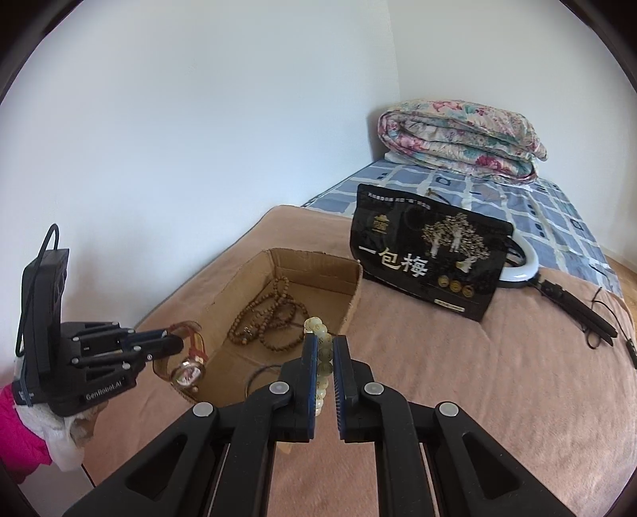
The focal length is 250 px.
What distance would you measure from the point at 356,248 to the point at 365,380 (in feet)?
1.032

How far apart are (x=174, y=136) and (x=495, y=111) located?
3.479ft

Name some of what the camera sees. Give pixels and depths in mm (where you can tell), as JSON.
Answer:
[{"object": "black snack bag", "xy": [430, 254], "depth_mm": 317}, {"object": "pale bead bracelet", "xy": [323, 357]}, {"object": "open cardboard box", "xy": [355, 294]}, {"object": "wristwatch", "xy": [188, 372], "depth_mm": 163}]

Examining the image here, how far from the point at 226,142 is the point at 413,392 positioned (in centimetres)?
55.7

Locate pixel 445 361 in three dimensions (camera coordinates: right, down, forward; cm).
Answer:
(15.9, 10.8, 26.7)

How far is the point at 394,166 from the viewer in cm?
93.5

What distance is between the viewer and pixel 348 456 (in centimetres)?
19.8

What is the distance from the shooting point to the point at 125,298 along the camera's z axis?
1.162ft

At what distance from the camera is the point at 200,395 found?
26.1 centimetres

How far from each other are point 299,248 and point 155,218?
0.295 m

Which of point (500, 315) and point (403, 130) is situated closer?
point (500, 315)

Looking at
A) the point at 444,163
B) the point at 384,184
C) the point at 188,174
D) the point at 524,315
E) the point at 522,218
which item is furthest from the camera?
the point at 444,163

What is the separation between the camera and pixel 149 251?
379 mm

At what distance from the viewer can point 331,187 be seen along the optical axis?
0.826 m

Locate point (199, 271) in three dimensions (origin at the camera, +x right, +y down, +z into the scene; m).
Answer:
(-0.264, -0.009, 0.492)

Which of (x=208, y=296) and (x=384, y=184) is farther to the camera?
(x=384, y=184)

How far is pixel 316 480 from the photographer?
0.594ft

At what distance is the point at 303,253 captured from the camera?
37.6cm
